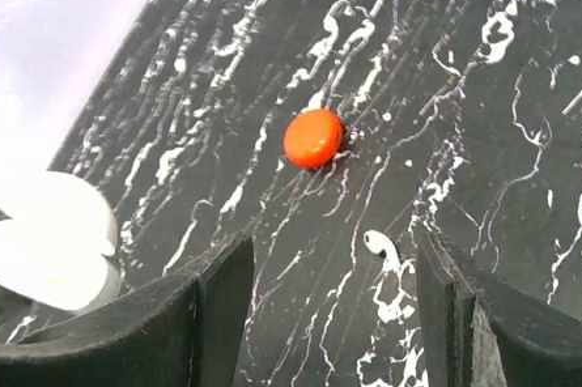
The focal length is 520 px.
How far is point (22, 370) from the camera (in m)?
0.044
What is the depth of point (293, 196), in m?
0.408
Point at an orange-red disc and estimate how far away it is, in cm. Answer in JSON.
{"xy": [315, 132], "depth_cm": 39.5}
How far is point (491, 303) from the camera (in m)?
0.089
